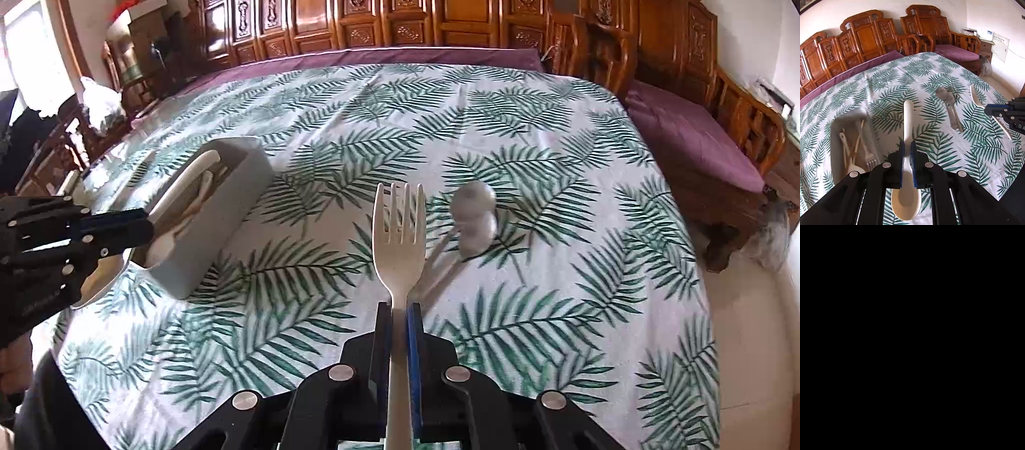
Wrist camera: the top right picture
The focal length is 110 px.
<question>Looking at this photo, would you say the cream plastic soup spoon at [908, 124] is nearer to the camera than pixel [886, 130]? Write 1 for yes and 0 for no.</question>
<answer>1</answer>
<question>Need depth of pixel [838, 158] from the camera.</question>
<answer>0.204 meters</answer>
<question>What distance is pixel [891, 111] from the camera at?</question>
<answer>0.328 meters</answer>
<question>Of pixel [826, 172] and pixel [882, 38], which is a longer way from the camera?</question>
<answer>pixel [882, 38]</answer>
<question>Estimate, in the real 3D scene, the distance from the cream plastic soup spoon at [908, 124] to pixel [826, 172].</question>
<answer>0.297 meters</answer>
<question>Check whether the distance from the camera to pixel [922, 32] exceeds 2 meters. Write 1 for yes and 0 for no.</question>
<answer>0</answer>
<question>Depth to pixel [944, 47], please.</question>
<answer>1.039 meters</answer>
